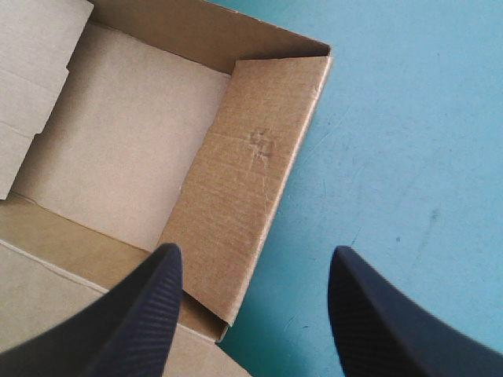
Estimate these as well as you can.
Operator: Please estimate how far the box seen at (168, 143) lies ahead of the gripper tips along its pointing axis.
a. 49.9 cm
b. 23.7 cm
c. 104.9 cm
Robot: b
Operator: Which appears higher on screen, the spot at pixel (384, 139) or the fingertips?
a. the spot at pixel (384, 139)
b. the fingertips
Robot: a
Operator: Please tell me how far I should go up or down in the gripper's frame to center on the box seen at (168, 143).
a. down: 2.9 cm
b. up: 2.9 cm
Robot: a
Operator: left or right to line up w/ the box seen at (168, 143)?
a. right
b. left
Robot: b
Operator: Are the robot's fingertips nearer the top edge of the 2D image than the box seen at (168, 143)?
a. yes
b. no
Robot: b
